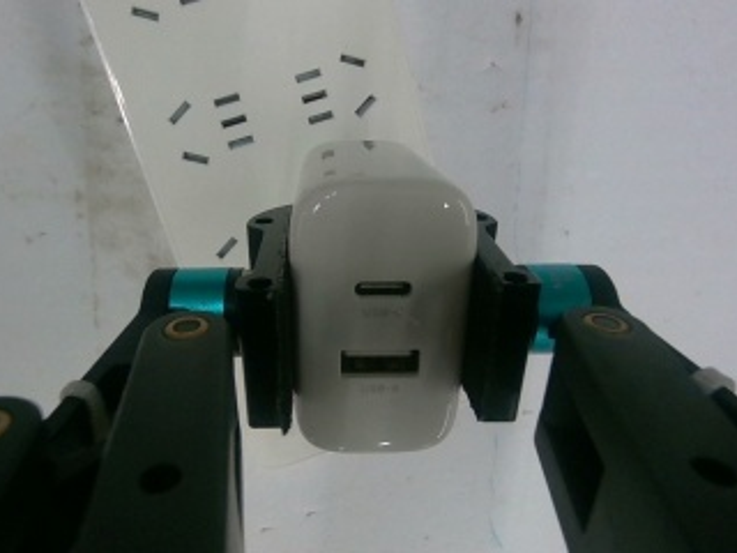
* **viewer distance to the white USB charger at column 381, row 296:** 7.2 centimetres
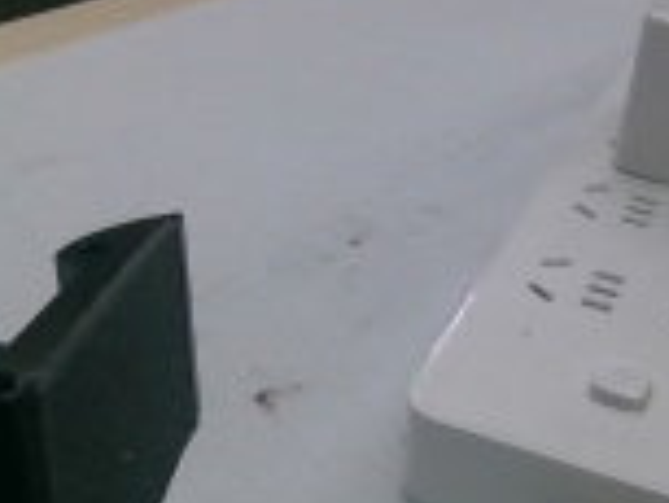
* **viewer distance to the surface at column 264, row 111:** 38.6 centimetres
